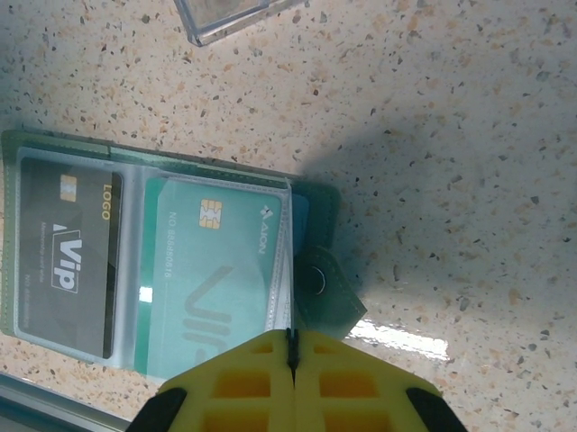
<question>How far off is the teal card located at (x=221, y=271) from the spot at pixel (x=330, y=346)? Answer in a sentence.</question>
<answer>The vector from the spot at pixel (x=330, y=346) to the teal card located at (x=221, y=271) has a length of 2.7 in.</answer>
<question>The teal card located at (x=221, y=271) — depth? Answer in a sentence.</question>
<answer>The image puts the teal card located at (x=221, y=271) at a depth of 5.5 in.</answer>
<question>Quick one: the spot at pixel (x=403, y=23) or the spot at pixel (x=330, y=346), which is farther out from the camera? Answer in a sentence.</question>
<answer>Of the spot at pixel (x=330, y=346) and the spot at pixel (x=403, y=23), the more remote from the camera is the spot at pixel (x=403, y=23).</answer>
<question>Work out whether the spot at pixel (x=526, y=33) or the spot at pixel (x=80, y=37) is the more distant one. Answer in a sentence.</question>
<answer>Of the spot at pixel (x=526, y=33) and the spot at pixel (x=80, y=37), the more distant from the viewpoint is the spot at pixel (x=80, y=37).</answer>
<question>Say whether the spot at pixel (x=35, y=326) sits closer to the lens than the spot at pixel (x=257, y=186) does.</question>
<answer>no</answer>
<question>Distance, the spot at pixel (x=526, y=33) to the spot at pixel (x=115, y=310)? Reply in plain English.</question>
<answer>Straight-line distance, the spot at pixel (x=526, y=33) to the spot at pixel (x=115, y=310): 7.4 in.</answer>
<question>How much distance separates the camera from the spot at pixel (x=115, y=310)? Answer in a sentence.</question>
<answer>The spot at pixel (x=115, y=310) appears at a camera distance of 6.2 in.</answer>
